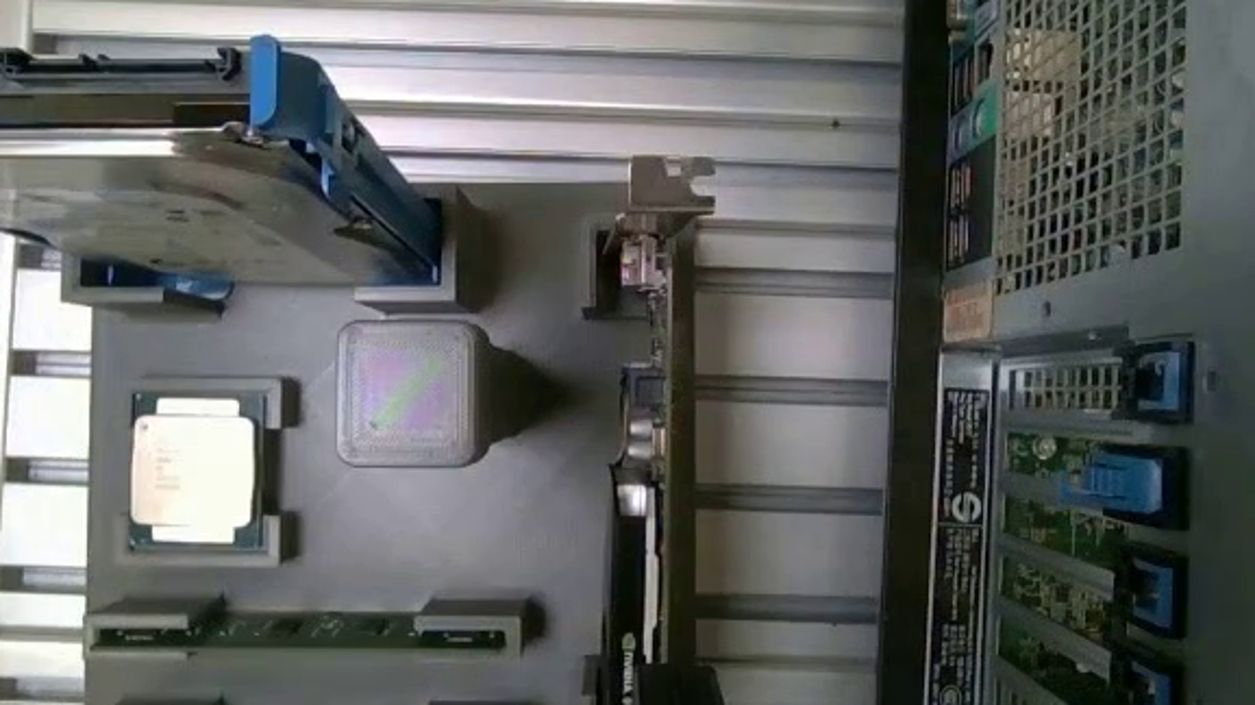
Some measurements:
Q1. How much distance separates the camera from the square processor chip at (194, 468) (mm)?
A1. 291

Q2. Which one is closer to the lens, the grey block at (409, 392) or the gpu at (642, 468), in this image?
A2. grey block

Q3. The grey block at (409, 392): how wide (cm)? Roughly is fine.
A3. 3

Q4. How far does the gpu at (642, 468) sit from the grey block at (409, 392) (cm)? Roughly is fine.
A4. 9

